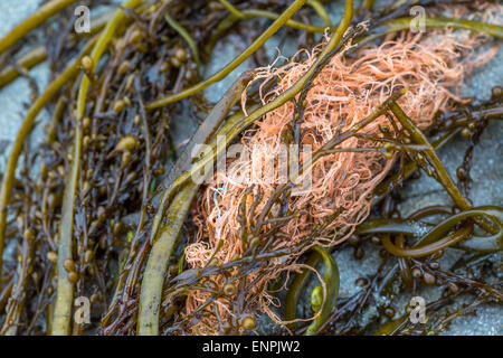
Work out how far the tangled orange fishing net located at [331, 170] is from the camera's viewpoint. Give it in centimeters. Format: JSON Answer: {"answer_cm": 30.4}
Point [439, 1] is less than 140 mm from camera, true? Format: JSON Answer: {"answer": false}
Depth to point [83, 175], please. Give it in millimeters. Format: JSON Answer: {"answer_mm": 329}
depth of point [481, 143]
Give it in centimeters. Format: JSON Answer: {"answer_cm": 34.7}
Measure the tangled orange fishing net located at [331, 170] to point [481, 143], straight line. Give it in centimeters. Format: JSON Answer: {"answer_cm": 9.5}
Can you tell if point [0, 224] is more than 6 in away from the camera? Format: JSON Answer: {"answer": true}
